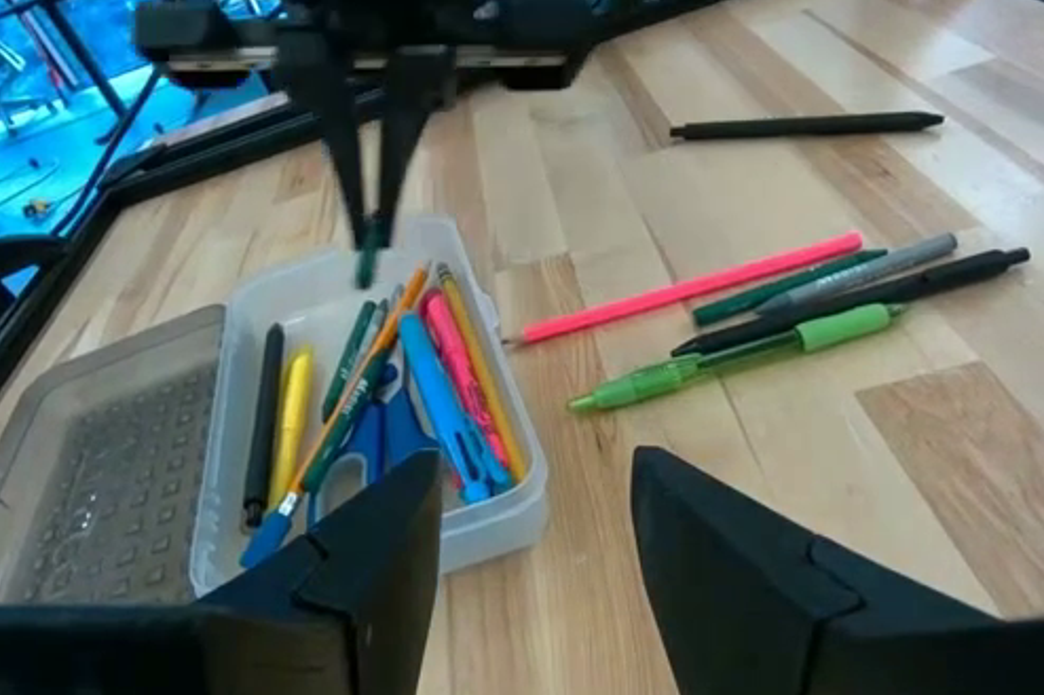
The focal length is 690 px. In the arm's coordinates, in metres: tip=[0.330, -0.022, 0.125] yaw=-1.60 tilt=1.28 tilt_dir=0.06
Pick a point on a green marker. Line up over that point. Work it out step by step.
Green marker: at (725, 358)
Where the gripper would land: below the image
Offset right in the image ≈ 0.063 m
Offset up in the image ≈ 0.153 m
Image right, in the arm's axes = (cos(yaw), sin(yaw)) = (cos(-1.60), sin(-1.60)) = (-0.029, -1.000)
Image up, in the arm's axes = (-sin(yaw), cos(yaw)) = (1.000, -0.029)
Move = offset right × image right + offset up × image up = 0.063 × (-0.029, -1.000) + 0.153 × (1.000, -0.029) = (0.151, -0.067) m
New position = tip + move = (0.330, -0.022) + (0.151, -0.067) = (0.481, -0.089) m
Distance to move = √(0.151² + (-0.067)²) = 0.165 m
Lined up already (within 0.02 m)? 0.165 ≥ 0.02, so no
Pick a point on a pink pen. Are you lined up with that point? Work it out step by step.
Pink pen: at (685, 294)
Where the gripper would land: below the image
Offset right in the image ≈ 0.058 m
Offset up in the image ≈ 0.202 m
Image right, in the arm's axes = (cos(yaw), sin(yaw)) = (cos(-1.60), sin(-1.60)) = (-0.029, -1.000)
Image up, in the arm's axes = (-sin(yaw), cos(yaw)) = (1.000, -0.029)
Move = offset right × image right + offset up × image up = 0.058 × (-0.029, -1.000) + 0.202 × (1.000, -0.029) = (0.200, -0.064) m
New position = tip + move = (0.330, -0.022) + (0.200, -0.064) = (0.530, -0.086) m
Distance to move = √(0.200² + (-0.064)²) = 0.210 m
Lined up (within 0.02 m)? 0.210 ≥ 0.02, so no
